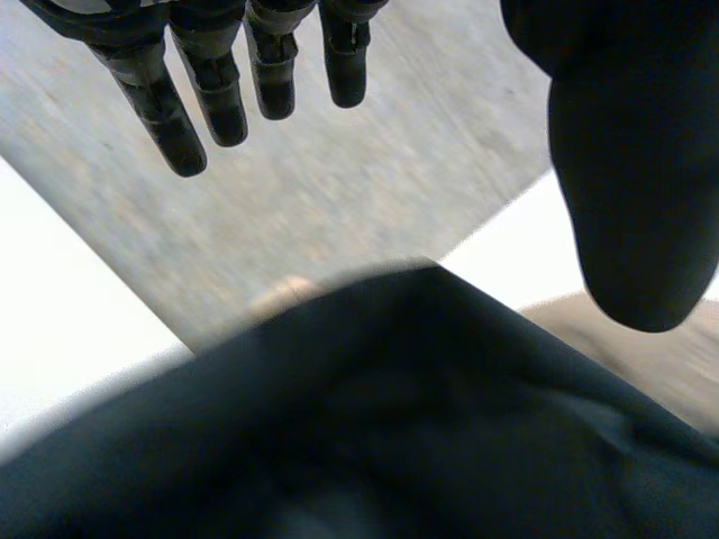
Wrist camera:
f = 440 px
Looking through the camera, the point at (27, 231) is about 628mm away.
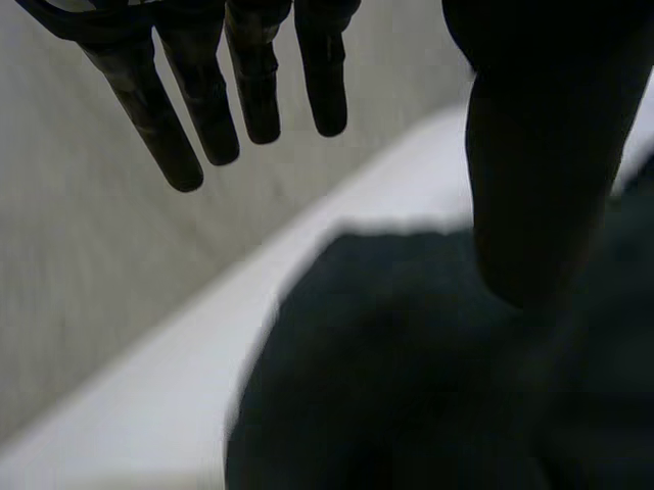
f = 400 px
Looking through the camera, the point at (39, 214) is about 585mm away.
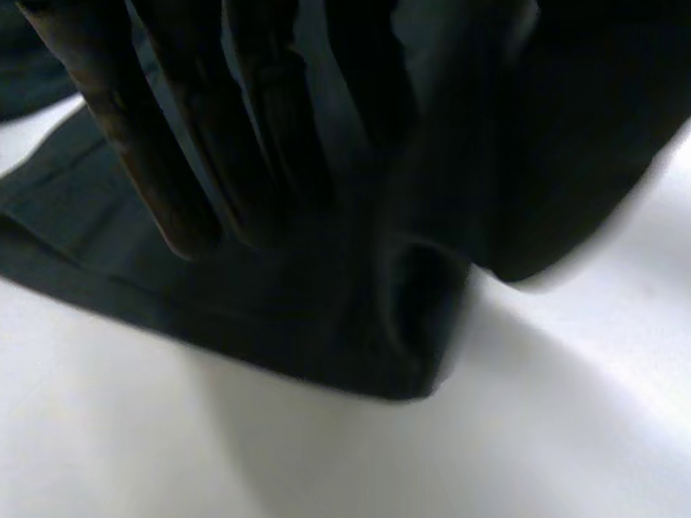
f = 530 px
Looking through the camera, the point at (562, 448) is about 160mm away.
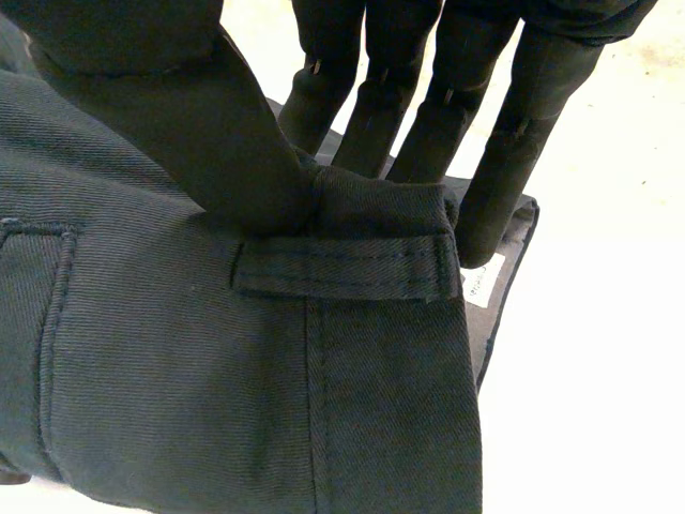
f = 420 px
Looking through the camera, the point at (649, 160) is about 550mm away.
